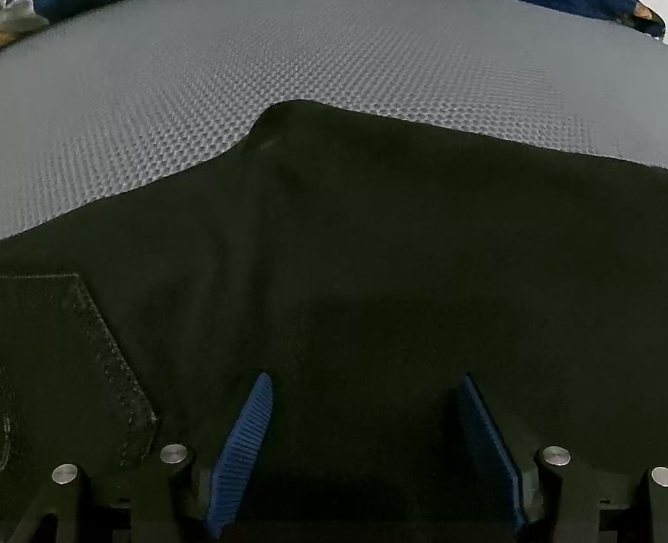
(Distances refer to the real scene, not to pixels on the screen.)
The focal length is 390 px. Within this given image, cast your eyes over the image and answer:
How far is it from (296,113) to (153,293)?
0.097 meters

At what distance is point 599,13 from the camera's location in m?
0.356

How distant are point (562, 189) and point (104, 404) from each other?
214mm

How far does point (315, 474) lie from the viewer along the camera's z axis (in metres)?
0.102

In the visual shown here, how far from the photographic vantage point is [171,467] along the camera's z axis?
0.228 ft

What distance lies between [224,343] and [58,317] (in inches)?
2.82

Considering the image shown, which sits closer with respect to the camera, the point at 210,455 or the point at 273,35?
the point at 210,455

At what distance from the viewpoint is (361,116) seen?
0.554 ft

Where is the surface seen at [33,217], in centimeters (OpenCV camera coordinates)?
(-15.8, -2.9, 15.9)

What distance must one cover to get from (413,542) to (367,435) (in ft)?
0.118

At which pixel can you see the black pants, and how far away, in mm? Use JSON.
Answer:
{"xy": [425, 291], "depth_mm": 134}

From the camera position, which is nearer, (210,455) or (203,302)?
(210,455)

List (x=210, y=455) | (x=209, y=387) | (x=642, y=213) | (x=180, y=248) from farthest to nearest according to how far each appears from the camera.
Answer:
(x=642, y=213), (x=180, y=248), (x=209, y=387), (x=210, y=455)

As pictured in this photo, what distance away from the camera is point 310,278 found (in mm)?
136

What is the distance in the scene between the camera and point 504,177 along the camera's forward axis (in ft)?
0.547

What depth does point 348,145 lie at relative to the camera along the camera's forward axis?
0.166 meters

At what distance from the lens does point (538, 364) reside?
11.9 centimetres

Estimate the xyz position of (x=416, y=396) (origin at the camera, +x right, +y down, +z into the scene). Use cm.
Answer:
(2.5, 3.9, 11.5)

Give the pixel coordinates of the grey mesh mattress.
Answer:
(298, 56)

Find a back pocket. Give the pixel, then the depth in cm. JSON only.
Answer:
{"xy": [63, 354], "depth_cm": 11.6}
